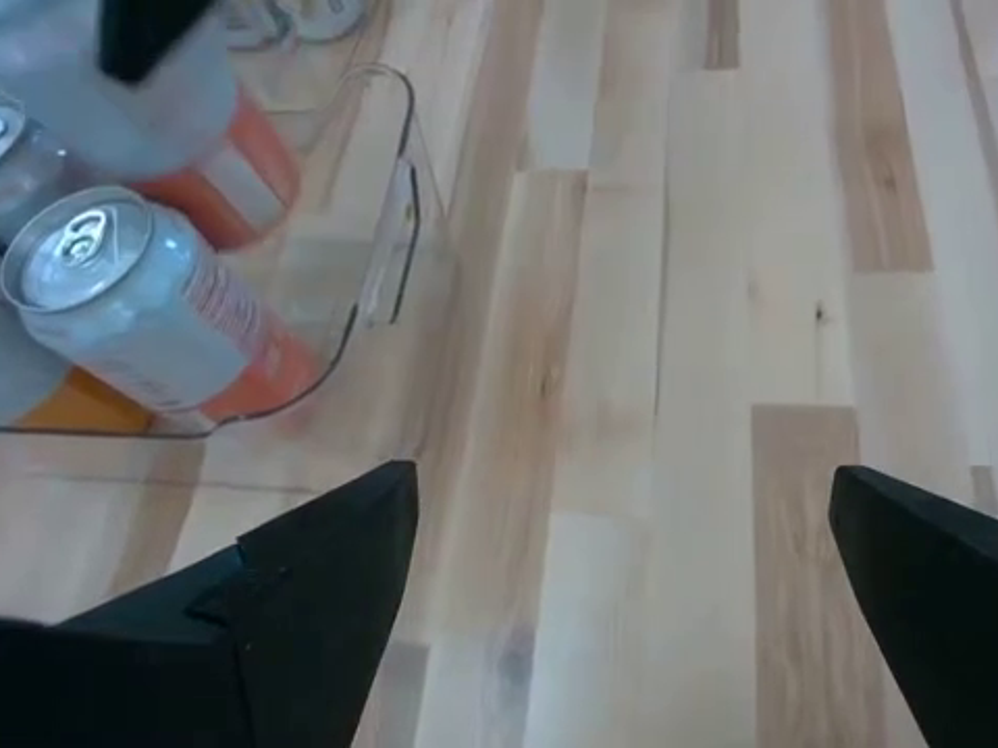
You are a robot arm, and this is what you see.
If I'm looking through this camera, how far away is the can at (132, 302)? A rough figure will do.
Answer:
Around 23 centimetres
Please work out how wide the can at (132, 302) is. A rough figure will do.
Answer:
Around 6 centimetres
